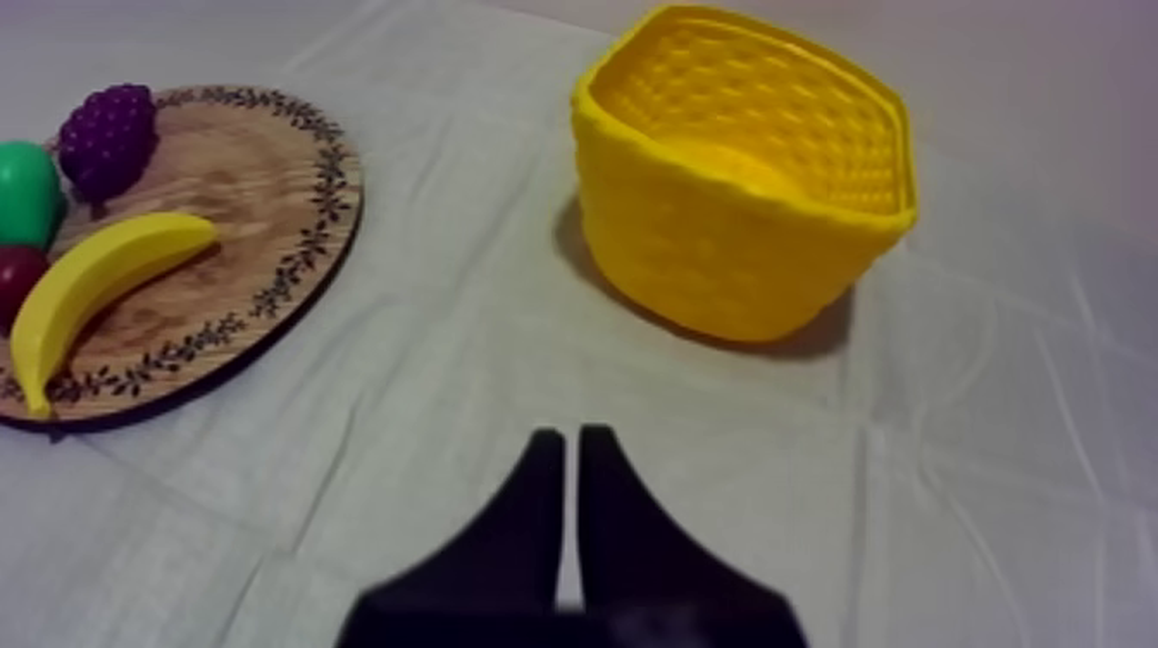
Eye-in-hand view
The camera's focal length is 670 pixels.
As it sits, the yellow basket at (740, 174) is 11 centimeters tall.
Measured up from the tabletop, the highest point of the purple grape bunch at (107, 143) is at 5 centimeters.
